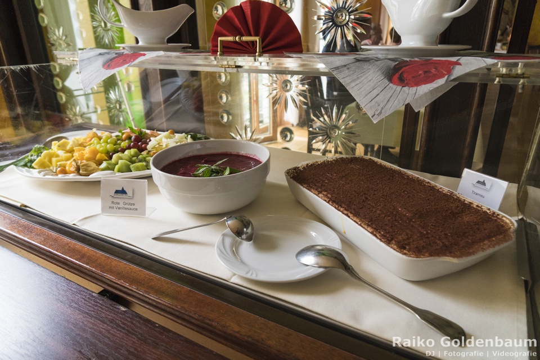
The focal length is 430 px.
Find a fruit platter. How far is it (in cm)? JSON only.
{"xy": [100, 154], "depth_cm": 98.7}
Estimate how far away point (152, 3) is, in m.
1.269
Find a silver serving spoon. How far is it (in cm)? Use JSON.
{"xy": [342, 264], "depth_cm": 58.9}
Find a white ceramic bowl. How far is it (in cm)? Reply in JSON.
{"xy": [213, 186], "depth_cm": 70.9}
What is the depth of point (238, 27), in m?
0.909
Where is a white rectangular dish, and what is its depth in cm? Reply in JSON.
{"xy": [378, 246], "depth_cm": 59.8}
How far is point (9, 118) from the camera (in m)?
1.080
